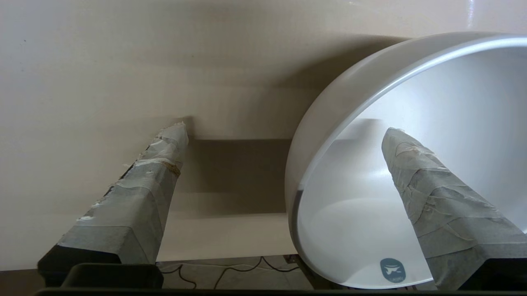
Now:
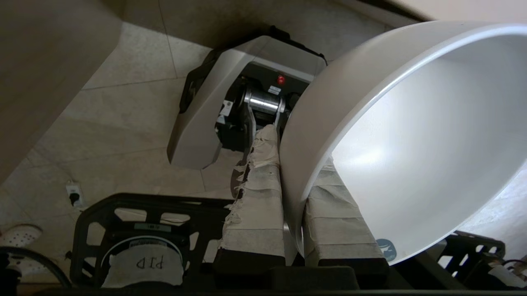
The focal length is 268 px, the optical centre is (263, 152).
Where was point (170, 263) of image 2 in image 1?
out of view
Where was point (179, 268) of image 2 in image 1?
out of view
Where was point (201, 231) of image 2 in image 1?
out of view
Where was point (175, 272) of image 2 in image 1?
out of view
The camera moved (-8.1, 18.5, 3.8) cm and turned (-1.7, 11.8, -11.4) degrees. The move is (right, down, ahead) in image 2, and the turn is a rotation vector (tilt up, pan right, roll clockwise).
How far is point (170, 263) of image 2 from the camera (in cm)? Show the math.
Match in image 1: out of view, so can't triangulate
Estimated depth ≈ 28.1 cm
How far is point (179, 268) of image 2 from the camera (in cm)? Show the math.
Match in image 1: out of view, so can't triangulate
Estimated depth ≈ 29.2 cm
